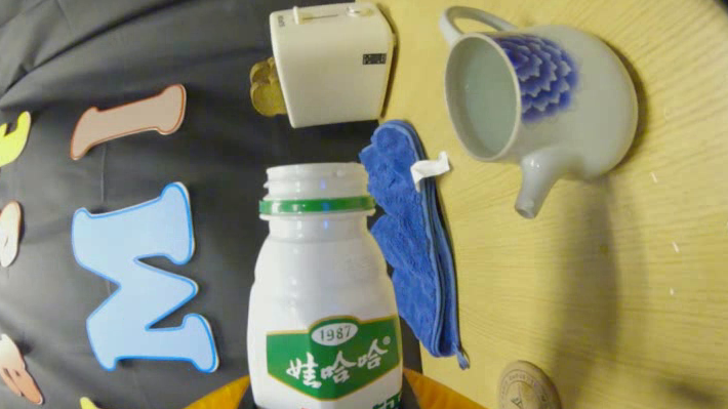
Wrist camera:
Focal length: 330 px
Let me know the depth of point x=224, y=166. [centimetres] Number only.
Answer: 54.4
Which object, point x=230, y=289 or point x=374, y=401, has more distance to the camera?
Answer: point x=230, y=289
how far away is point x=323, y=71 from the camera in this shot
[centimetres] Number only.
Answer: 41.1
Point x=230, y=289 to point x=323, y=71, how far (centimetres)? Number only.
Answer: 41.8
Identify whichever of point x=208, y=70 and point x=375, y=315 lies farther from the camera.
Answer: point x=208, y=70
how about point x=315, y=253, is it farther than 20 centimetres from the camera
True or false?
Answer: false
